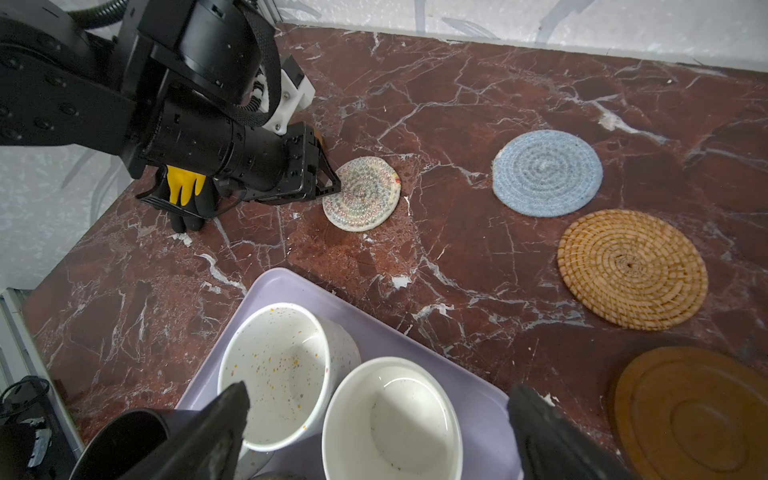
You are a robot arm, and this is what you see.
distance from camera to the rattan coaster located at (633, 269)	24 cm
end effector centering move for the grey-blue coaster located at (548, 169)	right: 20 cm, up: 2 cm
planar fingertip move to the lavender tray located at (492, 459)	right: 10 cm, down: 15 cm
sideways move to the rattan coaster located at (633, 269)	right: 23 cm
depth at the lavender tray	21 cm
